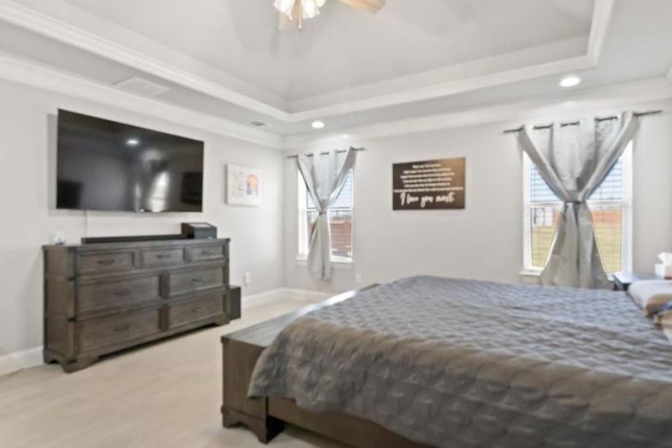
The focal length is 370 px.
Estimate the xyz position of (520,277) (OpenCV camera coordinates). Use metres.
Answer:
(2.03, 0.59, 4.13)

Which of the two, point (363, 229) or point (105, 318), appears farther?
point (363, 229)

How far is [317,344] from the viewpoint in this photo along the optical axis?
1.82m

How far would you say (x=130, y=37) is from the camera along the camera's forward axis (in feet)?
10.6

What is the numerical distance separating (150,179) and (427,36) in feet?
10.2

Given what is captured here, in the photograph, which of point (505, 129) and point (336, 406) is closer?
point (336, 406)

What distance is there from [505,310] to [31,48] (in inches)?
153

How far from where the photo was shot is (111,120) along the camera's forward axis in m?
3.58

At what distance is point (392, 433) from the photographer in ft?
5.41

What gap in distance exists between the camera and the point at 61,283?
301 cm

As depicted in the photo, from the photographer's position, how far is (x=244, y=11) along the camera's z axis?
3.46m

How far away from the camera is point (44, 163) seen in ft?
10.5

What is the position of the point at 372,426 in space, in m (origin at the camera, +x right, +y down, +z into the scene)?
(0.17, 0.93, 1.70)

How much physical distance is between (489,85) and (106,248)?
383 centimetres

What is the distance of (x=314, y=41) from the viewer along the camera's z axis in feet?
13.0

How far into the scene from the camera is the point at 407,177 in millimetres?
4813

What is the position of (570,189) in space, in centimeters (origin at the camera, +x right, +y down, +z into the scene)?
(238, -35, 384)

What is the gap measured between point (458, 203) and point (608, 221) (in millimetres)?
1477

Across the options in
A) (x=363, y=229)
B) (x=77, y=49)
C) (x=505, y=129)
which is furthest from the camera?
(x=363, y=229)

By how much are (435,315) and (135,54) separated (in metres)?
3.13

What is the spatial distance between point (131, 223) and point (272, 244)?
218 centimetres

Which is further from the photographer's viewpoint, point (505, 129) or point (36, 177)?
point (505, 129)

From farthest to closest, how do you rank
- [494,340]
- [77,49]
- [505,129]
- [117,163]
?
1. [505,129]
2. [117,163]
3. [77,49]
4. [494,340]
